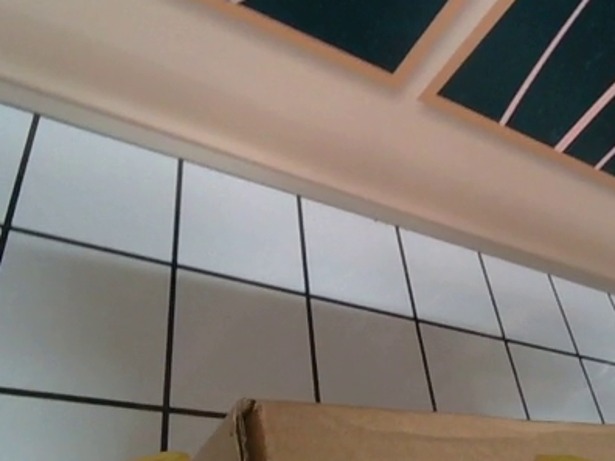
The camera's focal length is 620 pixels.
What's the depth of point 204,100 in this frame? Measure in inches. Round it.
The camera is 19 inches from point 204,100.

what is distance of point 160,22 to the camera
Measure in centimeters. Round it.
43 centimeters from the camera.

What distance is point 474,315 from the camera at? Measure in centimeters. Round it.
About 53 centimeters from the camera.

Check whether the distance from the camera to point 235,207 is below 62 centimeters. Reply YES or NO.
YES.

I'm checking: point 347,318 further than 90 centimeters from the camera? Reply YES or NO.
NO.

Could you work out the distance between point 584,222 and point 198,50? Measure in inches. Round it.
I get 17 inches.

